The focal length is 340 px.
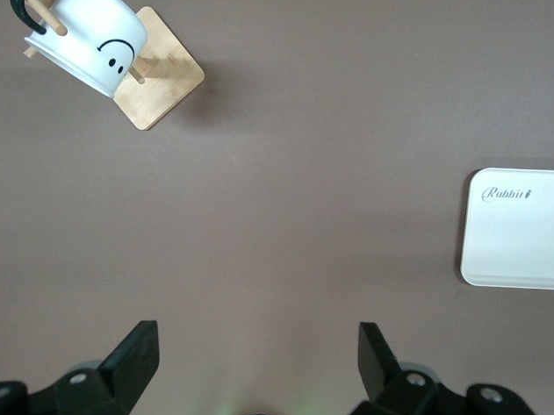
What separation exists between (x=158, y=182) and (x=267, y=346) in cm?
38.4

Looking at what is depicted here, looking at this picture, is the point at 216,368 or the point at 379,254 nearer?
the point at 379,254

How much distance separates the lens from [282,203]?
0.641m

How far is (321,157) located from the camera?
628 millimetres

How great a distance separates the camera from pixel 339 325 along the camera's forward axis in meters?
0.660

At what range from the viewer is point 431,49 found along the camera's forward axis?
59.8 cm

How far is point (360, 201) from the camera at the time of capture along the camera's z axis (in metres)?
0.633

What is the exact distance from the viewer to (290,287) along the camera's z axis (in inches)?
25.88

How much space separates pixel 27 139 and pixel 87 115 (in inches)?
5.04

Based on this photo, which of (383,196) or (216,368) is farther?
(216,368)

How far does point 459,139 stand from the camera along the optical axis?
0.612m

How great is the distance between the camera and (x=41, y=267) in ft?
2.224

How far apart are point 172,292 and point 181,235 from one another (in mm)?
117

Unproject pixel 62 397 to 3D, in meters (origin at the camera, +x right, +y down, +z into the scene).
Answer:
(-0.062, 0.055, 0.098)

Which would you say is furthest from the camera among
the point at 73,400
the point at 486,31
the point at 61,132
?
the point at 61,132

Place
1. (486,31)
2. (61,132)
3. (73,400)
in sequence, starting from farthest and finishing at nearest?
1. (61,132)
2. (486,31)
3. (73,400)

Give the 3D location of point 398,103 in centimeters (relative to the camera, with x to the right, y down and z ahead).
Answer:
(21.9, -18.8, 61.1)

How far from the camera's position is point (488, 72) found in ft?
1.961

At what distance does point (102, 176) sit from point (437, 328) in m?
0.711

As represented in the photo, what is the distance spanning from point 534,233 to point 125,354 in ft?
2.394

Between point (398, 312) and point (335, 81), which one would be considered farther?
point (398, 312)

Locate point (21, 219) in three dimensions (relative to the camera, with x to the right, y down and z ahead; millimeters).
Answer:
(-504, 24, 670)

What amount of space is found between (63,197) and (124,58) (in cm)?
41.0
